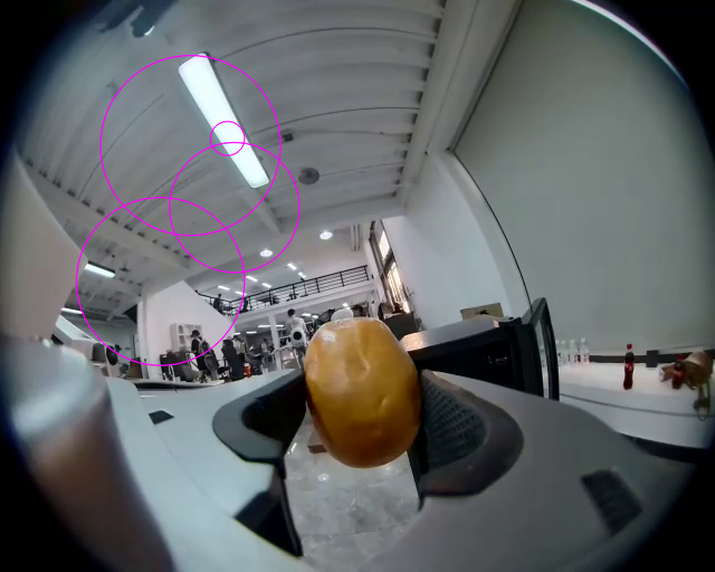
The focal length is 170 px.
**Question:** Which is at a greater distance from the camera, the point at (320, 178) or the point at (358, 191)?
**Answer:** point at (358, 191)

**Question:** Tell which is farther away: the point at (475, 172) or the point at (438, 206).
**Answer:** point at (438, 206)

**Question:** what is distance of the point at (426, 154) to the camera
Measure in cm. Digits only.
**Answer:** 170

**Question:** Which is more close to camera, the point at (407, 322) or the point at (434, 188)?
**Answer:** point at (434, 188)

